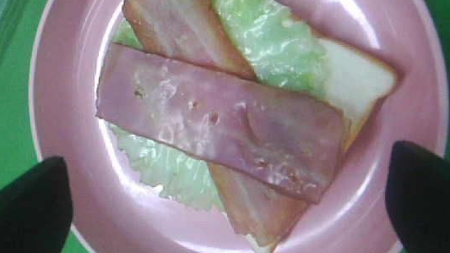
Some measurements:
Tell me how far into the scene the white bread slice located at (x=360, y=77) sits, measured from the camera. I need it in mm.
About 186 mm
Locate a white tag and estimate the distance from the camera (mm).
Can't see any white tag
